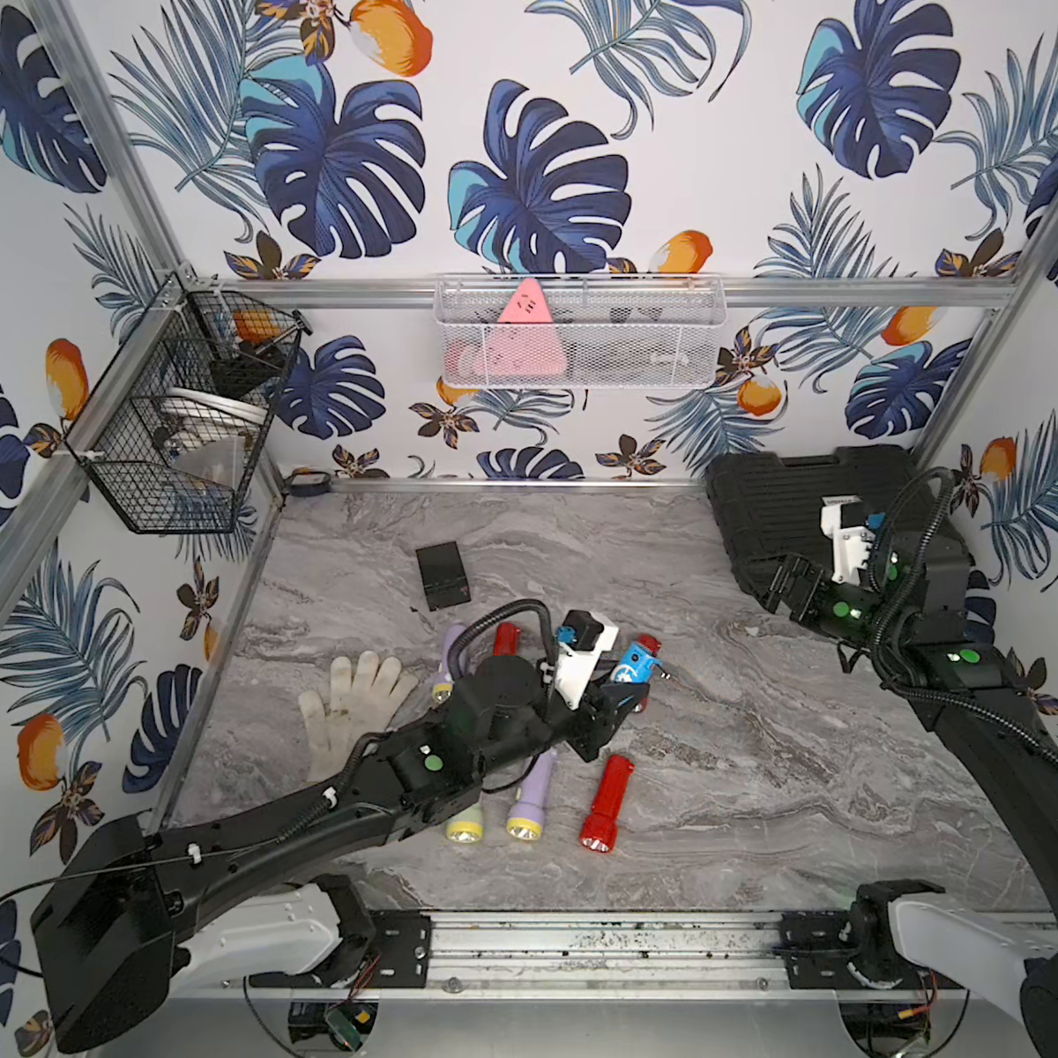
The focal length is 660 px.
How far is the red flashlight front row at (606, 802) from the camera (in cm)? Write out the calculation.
Actual span ≈ 12.6 cm
Edges: (594, 851), (617, 753)
Span in pixels = √((617 - 594)² + (851 - 753)²) = 101 px
Depth = focal length · actual span / span in pixels = 660 · 12.6 / 101 = 82.3 cm
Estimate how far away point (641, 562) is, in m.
1.130
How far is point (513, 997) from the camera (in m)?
0.728
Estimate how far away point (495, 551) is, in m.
1.145
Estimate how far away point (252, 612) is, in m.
1.073
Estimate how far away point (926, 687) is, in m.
0.565
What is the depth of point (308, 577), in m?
1.118
